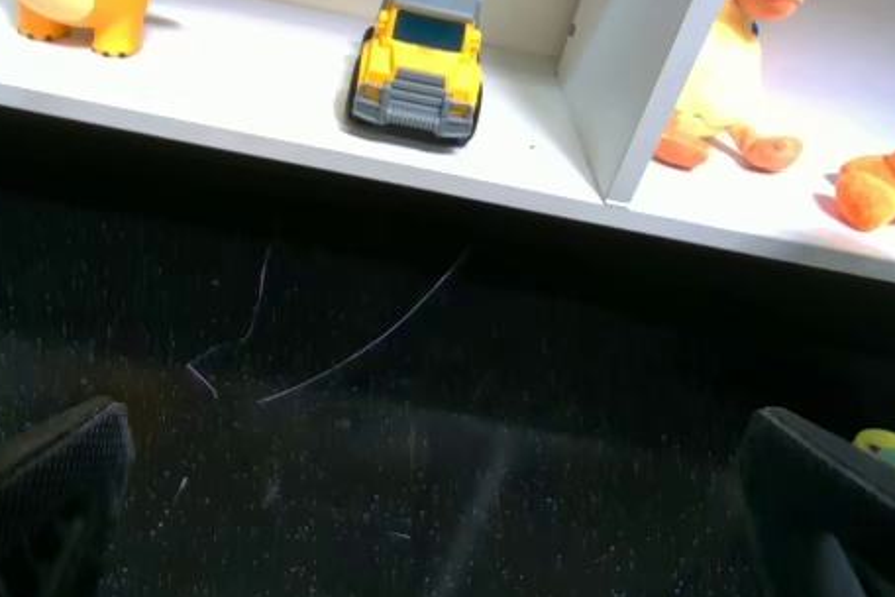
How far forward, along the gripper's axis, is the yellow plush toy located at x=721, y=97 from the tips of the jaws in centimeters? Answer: 28.6 cm
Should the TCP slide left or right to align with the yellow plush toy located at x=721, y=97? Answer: right
